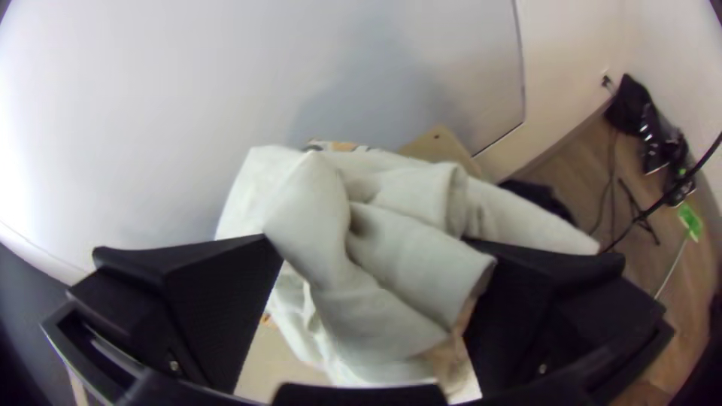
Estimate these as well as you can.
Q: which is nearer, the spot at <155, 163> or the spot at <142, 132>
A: I'd say the spot at <142, 132>.
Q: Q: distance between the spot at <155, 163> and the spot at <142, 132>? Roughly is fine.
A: Just about 3in.
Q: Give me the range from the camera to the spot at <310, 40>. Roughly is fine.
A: Somewhere near 15in.
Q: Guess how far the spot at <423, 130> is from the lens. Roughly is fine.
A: Close to 24in.
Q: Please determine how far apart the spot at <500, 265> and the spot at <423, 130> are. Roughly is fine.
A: My estimate is 22in.
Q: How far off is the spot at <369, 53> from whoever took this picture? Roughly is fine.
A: 16in or so.
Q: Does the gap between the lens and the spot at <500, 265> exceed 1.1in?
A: yes
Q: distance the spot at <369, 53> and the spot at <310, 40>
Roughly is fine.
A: That's roughly 4in.
